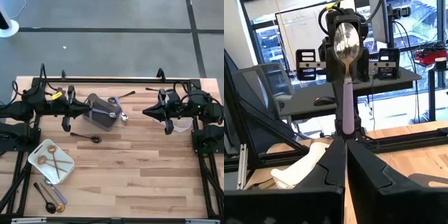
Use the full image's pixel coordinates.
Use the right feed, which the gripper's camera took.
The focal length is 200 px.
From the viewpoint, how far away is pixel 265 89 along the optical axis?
2209 millimetres

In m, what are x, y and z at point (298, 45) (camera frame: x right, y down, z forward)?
(-0.594, -1.044, 3.153)

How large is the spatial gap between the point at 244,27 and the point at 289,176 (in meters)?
3.31

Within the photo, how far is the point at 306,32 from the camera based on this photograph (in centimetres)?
308.2

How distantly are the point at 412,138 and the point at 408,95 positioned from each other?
10.043ft

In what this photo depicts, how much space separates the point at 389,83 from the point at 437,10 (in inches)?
118.61

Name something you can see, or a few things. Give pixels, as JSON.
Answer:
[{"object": "lilac-handled spoon", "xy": [346, 46]}]

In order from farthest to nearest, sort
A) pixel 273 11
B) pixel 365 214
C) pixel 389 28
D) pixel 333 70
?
1. pixel 273 11
2. pixel 389 28
3. pixel 333 70
4. pixel 365 214

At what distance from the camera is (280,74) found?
219.5cm

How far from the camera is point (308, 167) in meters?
0.59

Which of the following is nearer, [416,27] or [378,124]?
[378,124]

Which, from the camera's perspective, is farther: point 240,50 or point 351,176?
point 240,50

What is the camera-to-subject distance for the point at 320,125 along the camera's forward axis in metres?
2.66

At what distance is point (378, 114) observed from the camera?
3.14 meters

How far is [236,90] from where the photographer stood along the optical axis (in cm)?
65.2

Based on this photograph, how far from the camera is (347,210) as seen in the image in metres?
0.50

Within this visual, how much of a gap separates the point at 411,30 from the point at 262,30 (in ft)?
8.26

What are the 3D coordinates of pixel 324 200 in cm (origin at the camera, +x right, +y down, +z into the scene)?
(-0.2, 1.5, 3.4)
